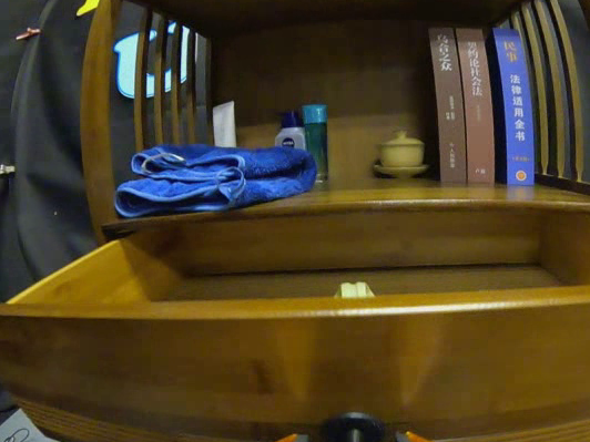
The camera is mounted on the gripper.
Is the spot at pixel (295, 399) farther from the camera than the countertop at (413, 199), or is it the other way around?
countertop at (413, 199)
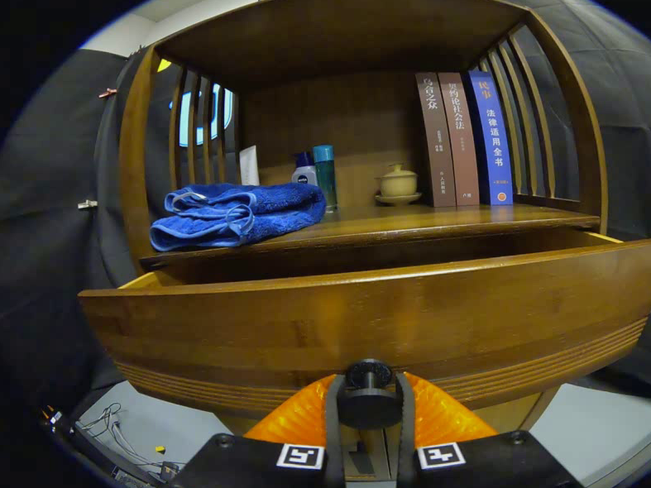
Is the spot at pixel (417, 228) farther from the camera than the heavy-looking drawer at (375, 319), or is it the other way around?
spot at pixel (417, 228)
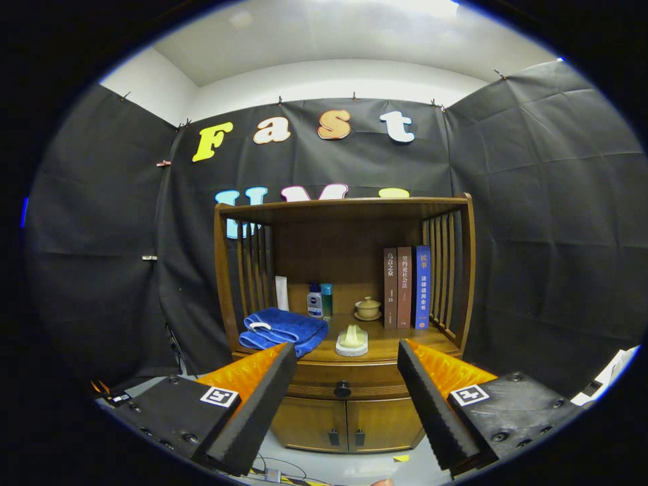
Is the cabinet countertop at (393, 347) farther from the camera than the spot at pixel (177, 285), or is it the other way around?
spot at pixel (177, 285)
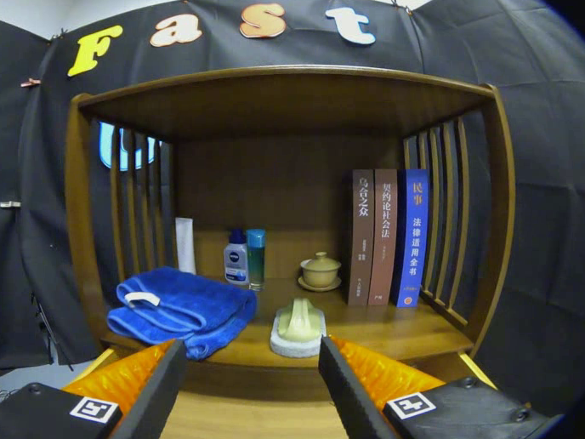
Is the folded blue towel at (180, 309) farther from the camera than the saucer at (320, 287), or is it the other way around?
saucer
